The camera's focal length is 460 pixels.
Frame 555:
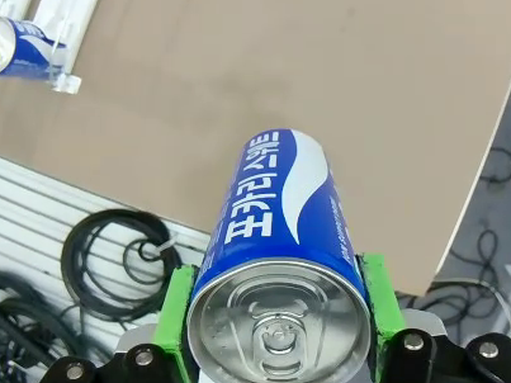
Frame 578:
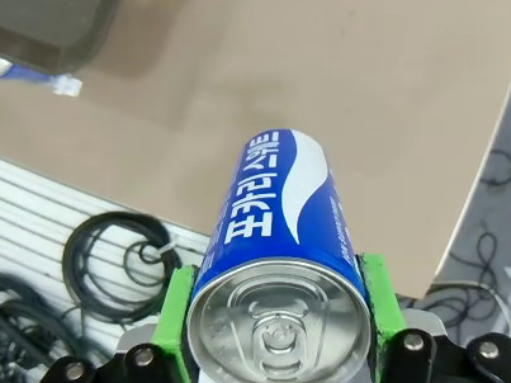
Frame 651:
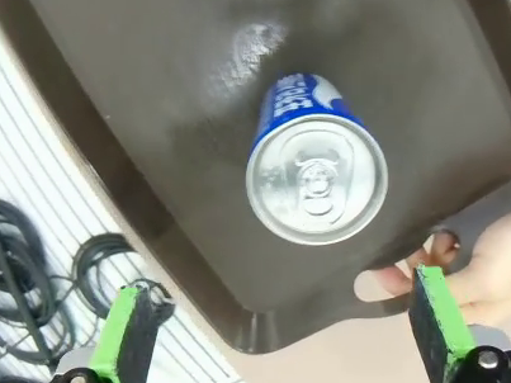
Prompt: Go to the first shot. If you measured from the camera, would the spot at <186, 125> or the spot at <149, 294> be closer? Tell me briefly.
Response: The spot at <186, 125> is nearer.

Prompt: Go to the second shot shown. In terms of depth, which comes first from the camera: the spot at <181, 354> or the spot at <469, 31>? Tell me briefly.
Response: The spot at <181, 354> is in front.

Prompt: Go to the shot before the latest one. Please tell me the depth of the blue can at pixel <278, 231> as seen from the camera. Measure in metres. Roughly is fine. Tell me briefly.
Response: Roughly 0.13 m from the viewpoint.

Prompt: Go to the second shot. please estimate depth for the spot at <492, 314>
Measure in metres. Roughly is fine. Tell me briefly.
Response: 1.55 m, roughly.

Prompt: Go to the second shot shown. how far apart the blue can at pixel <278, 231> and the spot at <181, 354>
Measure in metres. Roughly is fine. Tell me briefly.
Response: I get 0.04 m.

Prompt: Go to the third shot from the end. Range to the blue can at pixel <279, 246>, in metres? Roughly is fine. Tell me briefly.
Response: Roughly 0.12 m.

